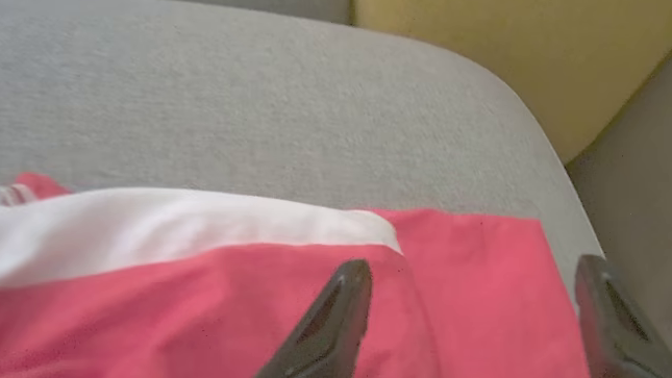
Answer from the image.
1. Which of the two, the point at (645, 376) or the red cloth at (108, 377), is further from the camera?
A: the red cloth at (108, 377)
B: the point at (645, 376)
A
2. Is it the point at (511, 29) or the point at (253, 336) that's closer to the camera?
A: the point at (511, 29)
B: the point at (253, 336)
B
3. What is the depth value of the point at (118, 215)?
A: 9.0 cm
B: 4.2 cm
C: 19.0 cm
C
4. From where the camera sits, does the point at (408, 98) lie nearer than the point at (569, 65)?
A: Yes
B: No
A
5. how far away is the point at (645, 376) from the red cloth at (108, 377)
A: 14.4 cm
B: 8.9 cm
A
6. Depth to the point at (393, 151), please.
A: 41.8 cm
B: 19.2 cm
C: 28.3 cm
C
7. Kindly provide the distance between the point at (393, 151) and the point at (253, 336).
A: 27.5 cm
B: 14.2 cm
B
